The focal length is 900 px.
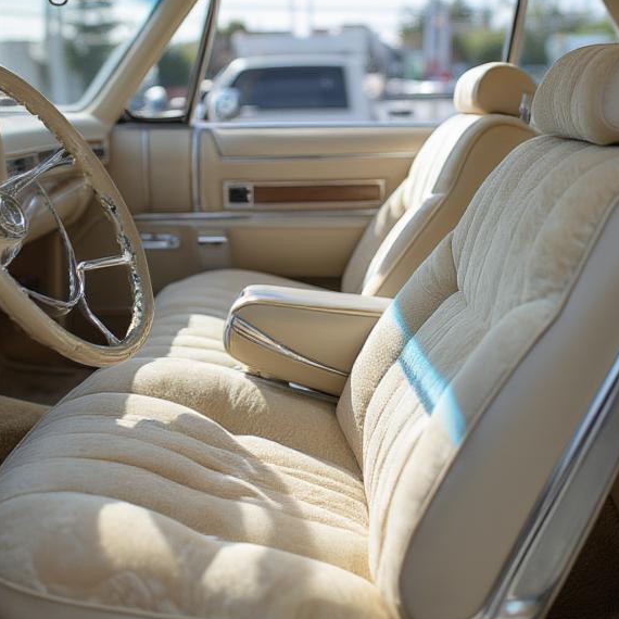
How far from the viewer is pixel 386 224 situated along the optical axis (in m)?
2.91

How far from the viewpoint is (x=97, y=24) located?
3554mm

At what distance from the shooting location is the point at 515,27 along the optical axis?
3.40m

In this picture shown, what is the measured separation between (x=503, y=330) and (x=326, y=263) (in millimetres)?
2210

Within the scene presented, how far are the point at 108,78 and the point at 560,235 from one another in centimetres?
256

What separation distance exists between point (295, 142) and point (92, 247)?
858 mm

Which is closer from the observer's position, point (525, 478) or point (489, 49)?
point (525, 478)

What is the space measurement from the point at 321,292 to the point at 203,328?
0.37 m

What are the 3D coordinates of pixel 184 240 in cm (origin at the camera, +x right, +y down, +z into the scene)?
(-47, -26, 332)

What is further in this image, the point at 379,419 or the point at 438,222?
the point at 438,222

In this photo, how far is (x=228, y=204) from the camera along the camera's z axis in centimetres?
332

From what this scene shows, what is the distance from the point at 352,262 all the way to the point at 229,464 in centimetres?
161

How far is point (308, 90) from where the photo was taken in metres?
6.30

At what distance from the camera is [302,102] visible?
6298 mm

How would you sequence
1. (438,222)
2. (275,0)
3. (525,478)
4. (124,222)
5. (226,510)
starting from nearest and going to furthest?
(525,478)
(226,510)
(124,222)
(438,222)
(275,0)

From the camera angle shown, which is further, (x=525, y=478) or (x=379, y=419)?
(x=379, y=419)

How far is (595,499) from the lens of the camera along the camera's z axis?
1.11m

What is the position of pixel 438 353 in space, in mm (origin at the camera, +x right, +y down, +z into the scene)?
(194, 66, 1376)

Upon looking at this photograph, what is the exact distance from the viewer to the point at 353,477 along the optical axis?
1584 millimetres

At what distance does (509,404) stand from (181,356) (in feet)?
3.62

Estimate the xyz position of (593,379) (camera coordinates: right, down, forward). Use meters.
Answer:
(0.33, 0.08, 1.07)

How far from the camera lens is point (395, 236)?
239cm

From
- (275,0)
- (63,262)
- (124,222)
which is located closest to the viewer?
(124,222)
